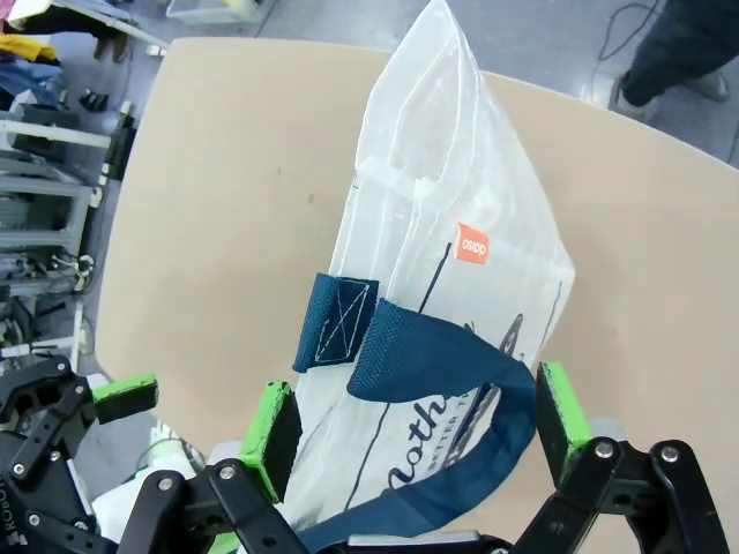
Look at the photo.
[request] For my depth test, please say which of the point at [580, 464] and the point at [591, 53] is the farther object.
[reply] the point at [591, 53]
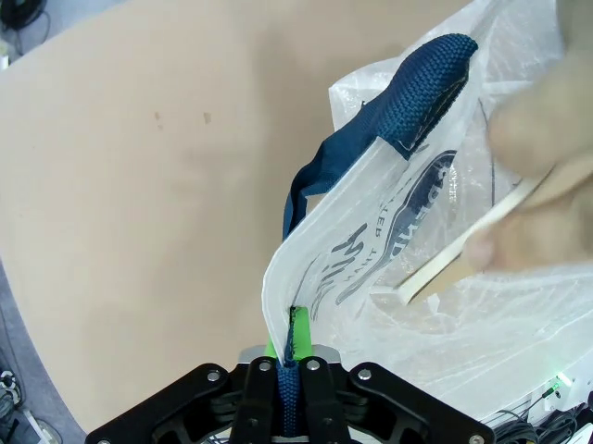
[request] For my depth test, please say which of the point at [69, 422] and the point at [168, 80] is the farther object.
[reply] the point at [69, 422]
